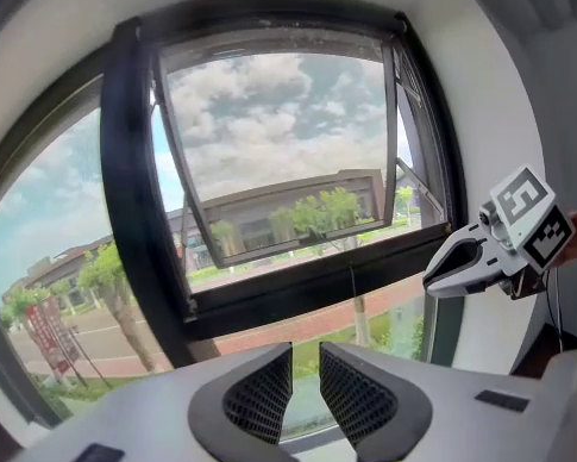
**Point x=160, y=276 is how far from the camera, in inches? Digits only.**
13.2

**Could you estimate how far point x=457, y=305 is from the camera, in inches? Digits only.**
18.4

**i need the depth for point x=196, y=324
I need it in inches. Digits only.**
14.2

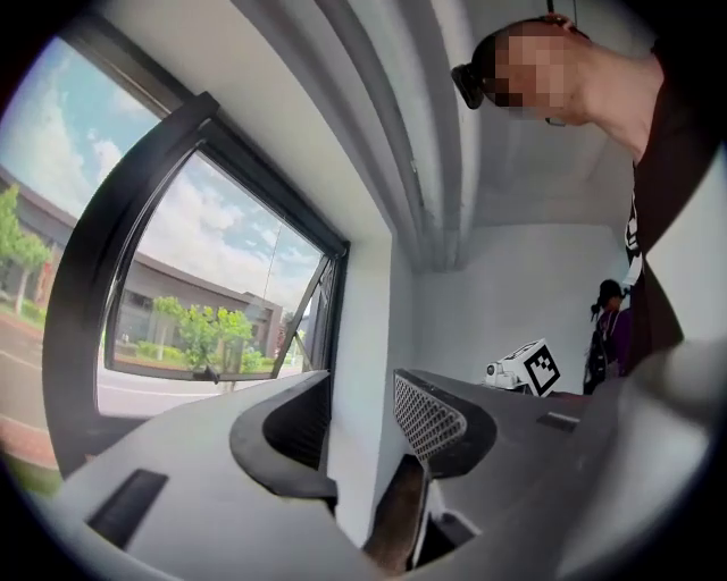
**Point x=343, y=430 is how far from the camera, in inches? Digits only.**
24.9

**Could you estimate how far point x=341, y=336 is from the camera, in inches? Digits only.**
31.6

**i need the depth for point x=475, y=328
I need it in inches. Digits only.**
54.2

